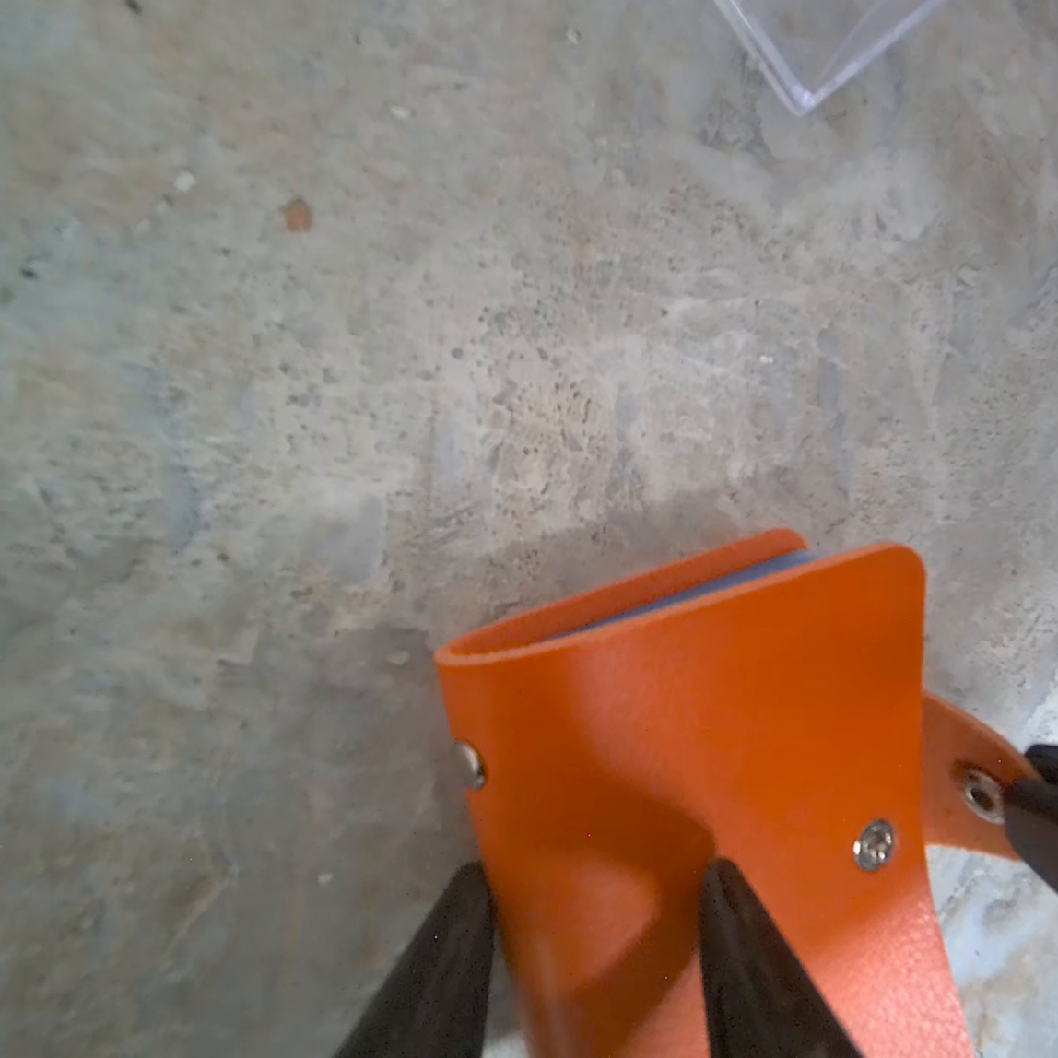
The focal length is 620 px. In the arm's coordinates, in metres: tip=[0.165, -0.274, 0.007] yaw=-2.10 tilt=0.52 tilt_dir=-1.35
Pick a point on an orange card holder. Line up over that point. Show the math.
Orange card holder: pixel (687, 718)
Going straight down, the gripper lands at: (589, 900)
Gap right in the picture ≈ 0.011 m
Gap up in the picture ≈ 0.029 m
Picture right, in the arm's axes = (cos(yaw), sin(yaw)) = (cos(-2.10), sin(-2.10)) = (-0.505, -0.863)
Picture up, in the arm's axes = (-sin(yaw), cos(yaw)) = (0.863, -0.505)
Move = gap right * picture right + gap up * picture up = 0.011 * (-0.505, -0.863) + 0.029 * (0.863, -0.505) = (0.019, -0.024) m
Goal = tip + move = (0.165, -0.274) + (0.019, -0.024) = (0.184, -0.298) m
Length of the move = sqrt(0.019^2 + (-0.024)^2) = 0.031 m
Already lined up (within 0.02 m)? 0.031 >= 0.02, so no
